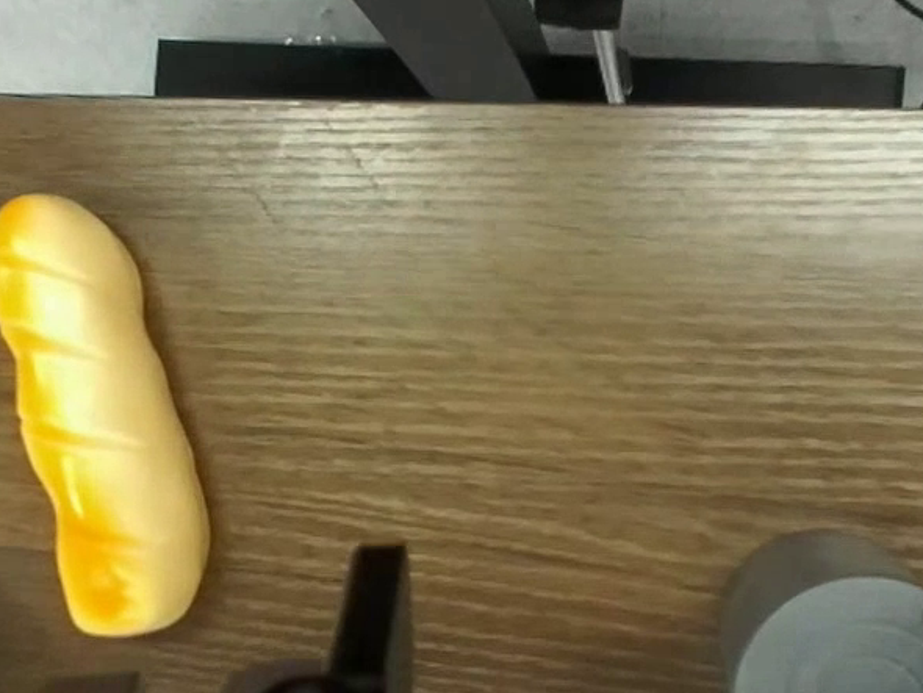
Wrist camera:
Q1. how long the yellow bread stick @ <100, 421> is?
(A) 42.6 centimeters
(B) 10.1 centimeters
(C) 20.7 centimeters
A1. B

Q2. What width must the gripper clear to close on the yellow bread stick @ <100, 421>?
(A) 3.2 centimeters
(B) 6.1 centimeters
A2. A

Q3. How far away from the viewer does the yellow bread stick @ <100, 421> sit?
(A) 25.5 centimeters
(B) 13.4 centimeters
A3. A

